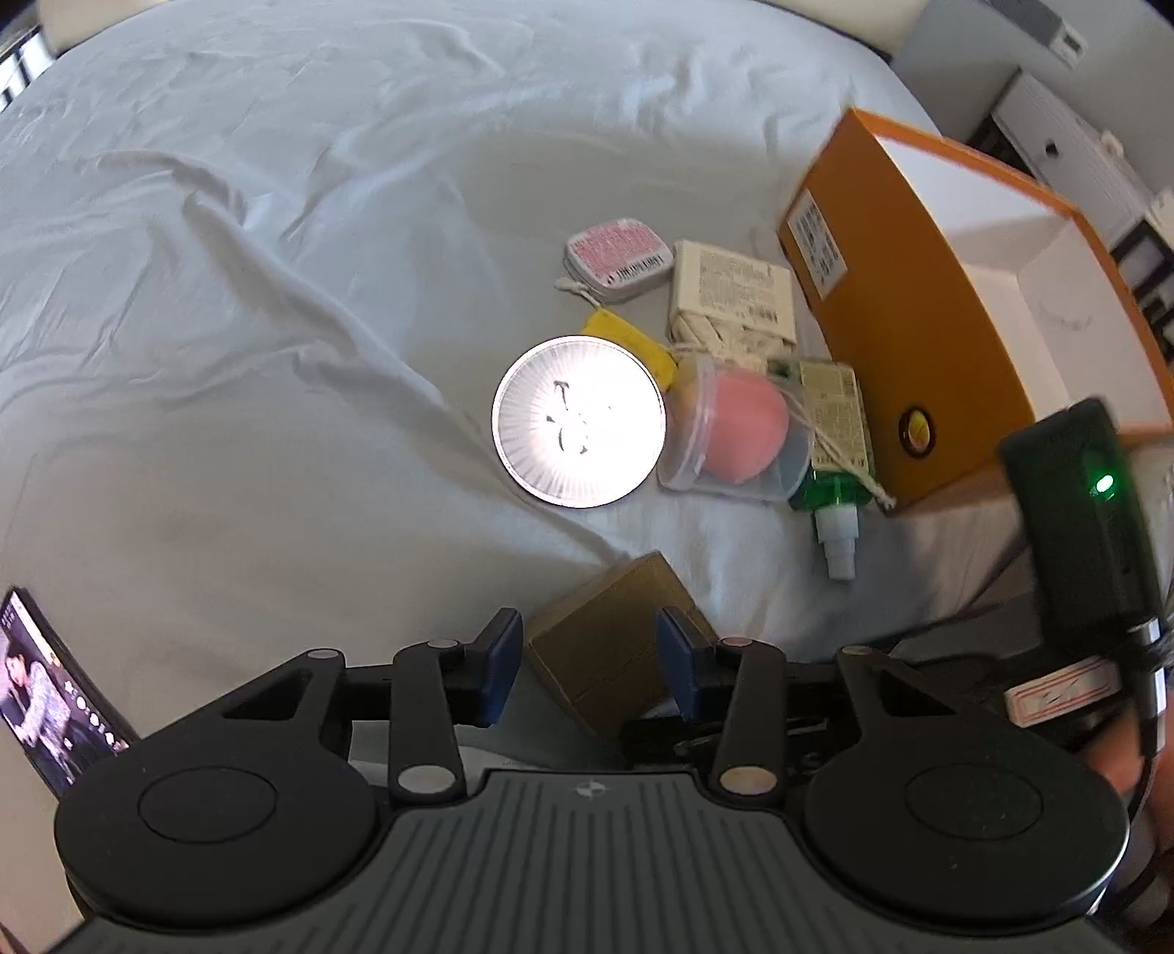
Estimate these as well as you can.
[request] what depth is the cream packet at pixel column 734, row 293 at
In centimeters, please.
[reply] 28 centimeters, roughly.
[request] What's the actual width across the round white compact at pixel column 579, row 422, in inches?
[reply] Around 3 inches, I'd say.
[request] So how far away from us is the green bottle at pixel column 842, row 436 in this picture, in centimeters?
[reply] About 26 centimeters.
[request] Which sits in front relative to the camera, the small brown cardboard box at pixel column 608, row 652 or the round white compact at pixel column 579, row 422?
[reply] That's the small brown cardboard box.
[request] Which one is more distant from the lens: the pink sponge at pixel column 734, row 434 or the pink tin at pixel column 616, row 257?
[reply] The pink tin is deeper.
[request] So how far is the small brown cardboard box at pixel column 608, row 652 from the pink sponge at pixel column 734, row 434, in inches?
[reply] About 4 inches apart.
